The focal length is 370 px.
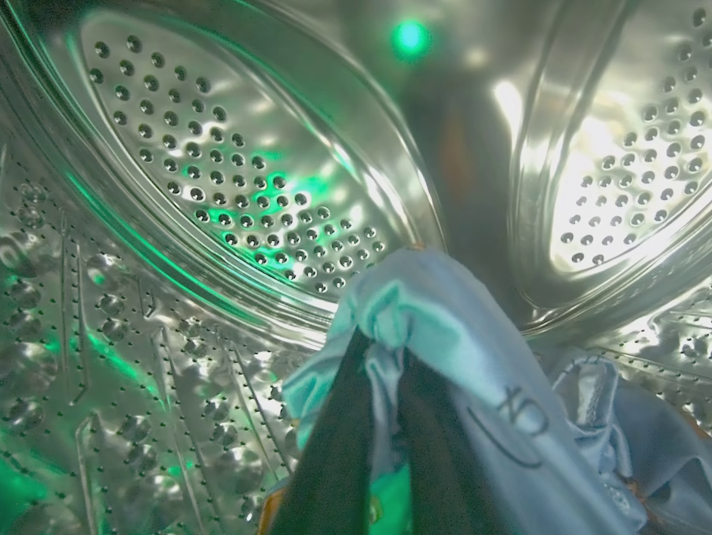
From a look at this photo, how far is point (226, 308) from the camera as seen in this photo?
25.9 cm

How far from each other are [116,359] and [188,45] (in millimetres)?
172

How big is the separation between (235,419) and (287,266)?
0.324 feet

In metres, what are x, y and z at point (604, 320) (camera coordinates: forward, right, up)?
(0.229, 0.165, -0.036)

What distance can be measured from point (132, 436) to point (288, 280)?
120 millimetres

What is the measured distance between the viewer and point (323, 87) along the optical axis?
0.682 ft

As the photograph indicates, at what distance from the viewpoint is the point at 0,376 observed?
172 millimetres

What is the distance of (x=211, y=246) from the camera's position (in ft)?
0.829

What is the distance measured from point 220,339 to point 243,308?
2.5cm

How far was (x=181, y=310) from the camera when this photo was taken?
244mm

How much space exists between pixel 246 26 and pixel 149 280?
0.515 ft

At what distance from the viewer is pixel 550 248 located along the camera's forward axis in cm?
22.8

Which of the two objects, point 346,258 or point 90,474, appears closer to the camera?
point 90,474

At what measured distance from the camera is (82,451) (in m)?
0.181

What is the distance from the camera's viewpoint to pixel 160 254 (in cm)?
24.5

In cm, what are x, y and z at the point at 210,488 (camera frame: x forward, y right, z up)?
(20.1, -7.5, -11.5)

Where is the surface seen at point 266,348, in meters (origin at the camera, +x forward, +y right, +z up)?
(0.260, -0.060, -0.055)

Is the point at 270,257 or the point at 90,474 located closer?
the point at 90,474

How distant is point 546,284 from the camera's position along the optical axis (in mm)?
238

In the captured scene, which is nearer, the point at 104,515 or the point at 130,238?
the point at 104,515

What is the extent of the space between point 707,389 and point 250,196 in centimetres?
28.5
